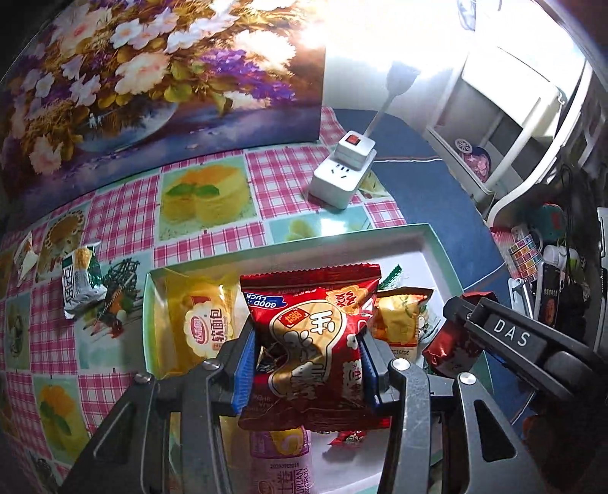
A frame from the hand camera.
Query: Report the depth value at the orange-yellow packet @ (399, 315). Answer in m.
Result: 0.15 meters
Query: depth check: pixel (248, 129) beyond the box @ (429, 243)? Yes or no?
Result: Yes
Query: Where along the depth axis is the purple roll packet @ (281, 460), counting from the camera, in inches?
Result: 4 inches
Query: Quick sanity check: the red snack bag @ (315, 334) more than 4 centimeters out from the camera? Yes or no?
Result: Yes
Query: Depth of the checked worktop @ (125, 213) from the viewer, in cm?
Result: 23 centimeters
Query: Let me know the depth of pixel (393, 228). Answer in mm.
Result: 223 millimeters
